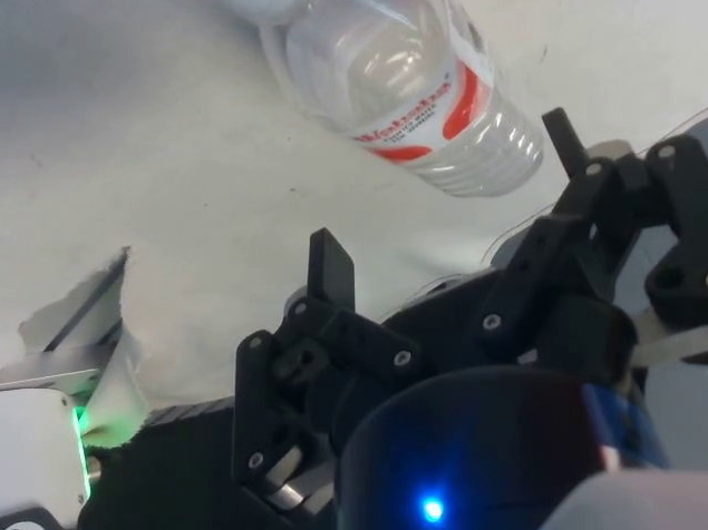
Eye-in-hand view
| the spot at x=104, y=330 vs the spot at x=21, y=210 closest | the spot at x=21, y=210 |
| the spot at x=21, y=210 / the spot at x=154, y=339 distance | 10.1 inches |
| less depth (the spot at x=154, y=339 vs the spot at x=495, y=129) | the spot at x=495, y=129 |
